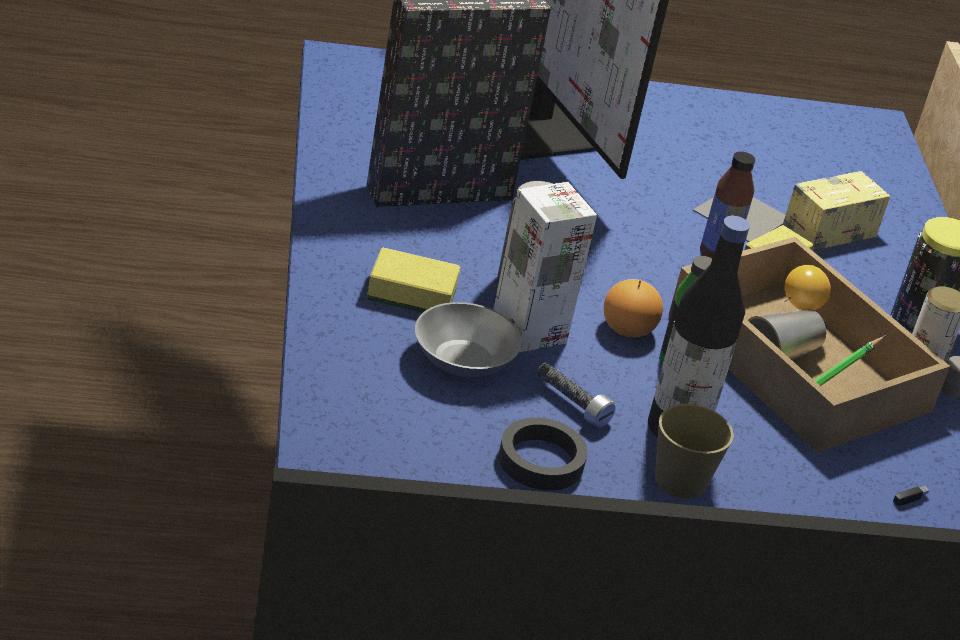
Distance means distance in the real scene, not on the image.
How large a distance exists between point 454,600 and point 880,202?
103.2cm

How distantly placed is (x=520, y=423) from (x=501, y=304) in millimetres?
220

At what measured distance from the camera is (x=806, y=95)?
494.3 cm

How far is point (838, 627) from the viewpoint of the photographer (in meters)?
2.040

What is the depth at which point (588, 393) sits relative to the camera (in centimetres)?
230.0

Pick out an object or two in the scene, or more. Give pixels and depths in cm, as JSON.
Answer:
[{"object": "box", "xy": [544, 263], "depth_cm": 231.0}, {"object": "plug", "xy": [910, 495], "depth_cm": 226.3}]

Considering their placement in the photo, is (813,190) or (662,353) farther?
(813,190)

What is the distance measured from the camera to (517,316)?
2372mm

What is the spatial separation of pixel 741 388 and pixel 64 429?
1.522 metres

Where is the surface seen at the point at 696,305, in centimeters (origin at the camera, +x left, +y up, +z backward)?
(-24.8, 1.7, -218.3)

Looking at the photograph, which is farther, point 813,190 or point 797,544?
point 813,190

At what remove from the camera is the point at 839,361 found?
247.7cm

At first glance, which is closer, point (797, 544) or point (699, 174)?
point (797, 544)

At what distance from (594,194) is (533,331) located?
40.1 centimetres

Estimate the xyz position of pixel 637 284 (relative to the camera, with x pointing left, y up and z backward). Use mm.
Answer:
(-201, 45, -2424)

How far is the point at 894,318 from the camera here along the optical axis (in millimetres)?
2560

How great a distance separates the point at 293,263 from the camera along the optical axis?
8.080 ft

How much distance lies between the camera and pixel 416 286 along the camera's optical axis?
240.0 centimetres
